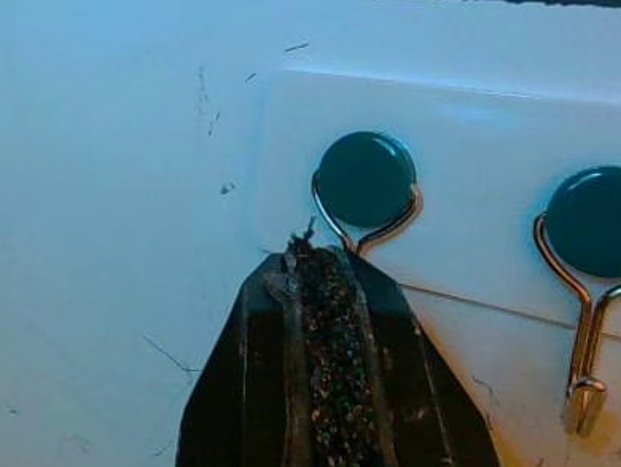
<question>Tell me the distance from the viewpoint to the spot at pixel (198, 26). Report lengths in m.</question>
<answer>0.148 m</answer>
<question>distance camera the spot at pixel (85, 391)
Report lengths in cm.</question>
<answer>16.7 cm</answer>
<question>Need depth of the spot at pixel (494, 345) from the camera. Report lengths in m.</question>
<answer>0.124 m</answer>
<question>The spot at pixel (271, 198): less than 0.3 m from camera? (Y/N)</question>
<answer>Y</answer>
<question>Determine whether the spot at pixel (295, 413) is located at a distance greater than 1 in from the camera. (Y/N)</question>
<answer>Y</answer>
